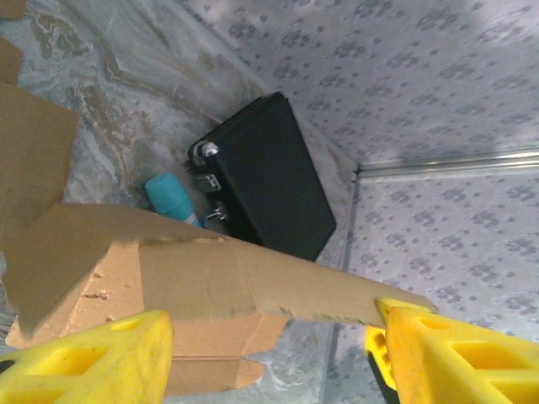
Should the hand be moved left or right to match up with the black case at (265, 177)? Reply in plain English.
Measured against the claw, the black case at (265, 177) lies left.
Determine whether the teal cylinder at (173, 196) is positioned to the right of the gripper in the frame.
No.
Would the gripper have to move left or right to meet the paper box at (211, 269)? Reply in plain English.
To grasp the paper box at (211, 269), the jaws have to slide left.
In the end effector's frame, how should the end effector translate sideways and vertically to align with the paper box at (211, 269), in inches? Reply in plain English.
To center the paper box at (211, 269) on the tool axis, the gripper moves 1.3 inches to the left and 1.1 inches down.
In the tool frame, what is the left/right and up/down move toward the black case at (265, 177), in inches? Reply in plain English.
The sideways and vertical offset from the gripper's axis to the black case at (265, 177) is 0.7 inches to the left and 4.5 inches down.
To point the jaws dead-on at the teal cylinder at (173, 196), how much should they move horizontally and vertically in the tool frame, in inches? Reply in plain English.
The sideways and vertical offset from the gripper's axis to the teal cylinder at (173, 196) is 5.2 inches to the left and 4.0 inches down.
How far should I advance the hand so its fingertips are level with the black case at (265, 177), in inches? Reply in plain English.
Counting only the direction the gripper points, the black case at (265, 177) is ahead of the jaw tips by 16.2 inches.
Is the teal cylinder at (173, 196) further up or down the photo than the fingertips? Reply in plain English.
The teal cylinder at (173, 196) is further up in the photo.
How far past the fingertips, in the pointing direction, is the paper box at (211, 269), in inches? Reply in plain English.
To be level with the paper box at (211, 269), the gripper must still advance 2.5 inches.
